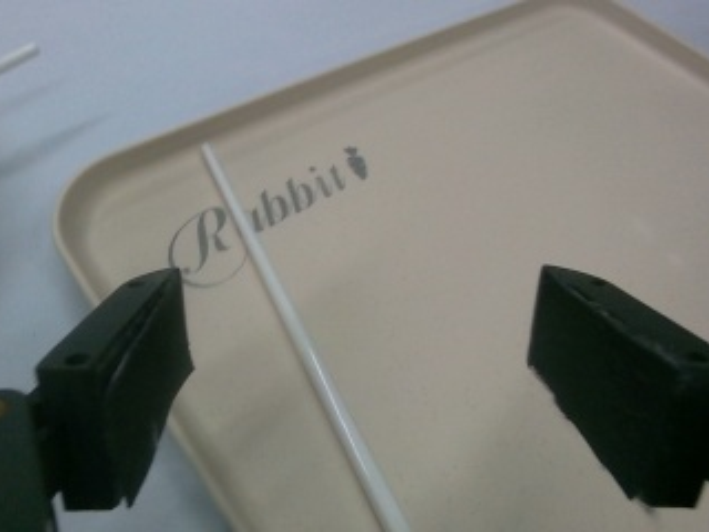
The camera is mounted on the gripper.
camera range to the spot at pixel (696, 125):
29.6 cm
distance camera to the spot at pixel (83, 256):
16.3 cm
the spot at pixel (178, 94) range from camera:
22.3 cm
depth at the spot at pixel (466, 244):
20.7 cm
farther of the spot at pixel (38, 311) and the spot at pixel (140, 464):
The spot at pixel (38, 311)
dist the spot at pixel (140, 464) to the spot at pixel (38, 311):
10.8 cm
